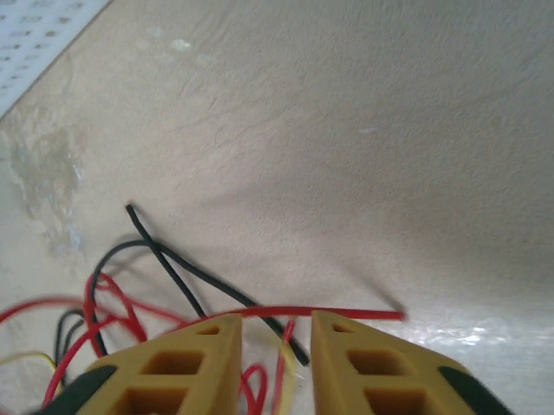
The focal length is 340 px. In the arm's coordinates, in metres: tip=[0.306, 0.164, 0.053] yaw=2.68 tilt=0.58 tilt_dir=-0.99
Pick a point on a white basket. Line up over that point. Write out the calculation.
White basket: at (37, 28)
Going straight down, the gripper lands at: (333, 277)
Error right in the picture: about -0.120 m
Error up in the picture: about 0.099 m
Picture right, in the arm's axes = (cos(yaw), sin(yaw)) = (cos(2.68), sin(2.68)) = (-0.895, 0.445)
Picture up, in the arm's axes = (-sin(yaw), cos(yaw)) = (-0.445, -0.895)
Move = error right * picture right + error up * picture up = -0.120 * (-0.895, 0.445) + 0.099 * (-0.445, -0.895) = (0.063, -0.142) m
Target = tip + move = (0.306, 0.164) + (0.063, -0.142) = (0.369, 0.022) m
Distance to move = sqrt(0.063^2 + (-0.142)^2) = 0.155 m
Lined up before the move (within 0.02 m)? 0.155 >= 0.02, so no
